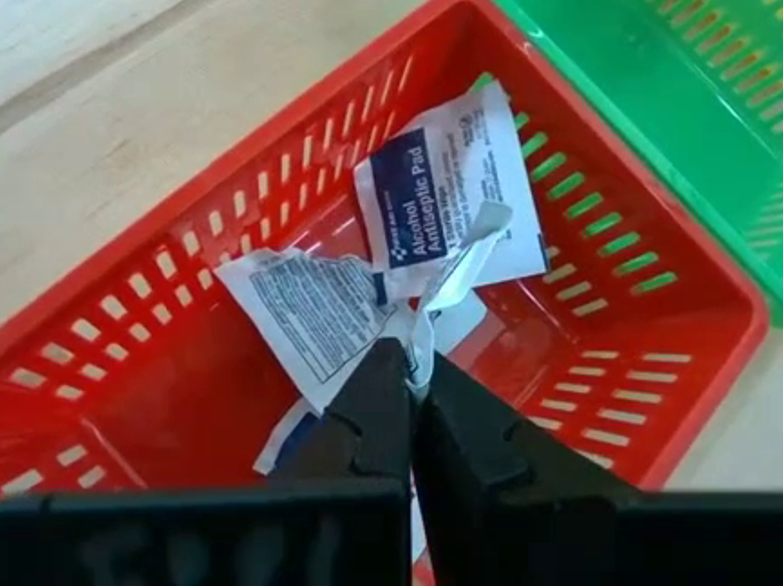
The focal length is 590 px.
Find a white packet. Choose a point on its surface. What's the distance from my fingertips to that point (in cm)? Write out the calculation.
Where the fingertips would meet: at (414, 367), depth: about 11.0 cm
White packet: at (449, 167), depth: about 16.0 cm
Forward = object depth - fingertip depth = 16.0 - 11.0 = 5.0 cm
Right of the fingertips: about 1.4 cm
Down from the fingertips: about -4.6 cm
Distance = sqrt(forward^2 + right^2 + down^2) = sqrt(5.0^2 + 1.4^2 + (-4.6)^2) = 6.9 cm
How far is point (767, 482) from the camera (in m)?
0.197
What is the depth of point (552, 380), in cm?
18.0
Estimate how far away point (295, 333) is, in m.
0.152
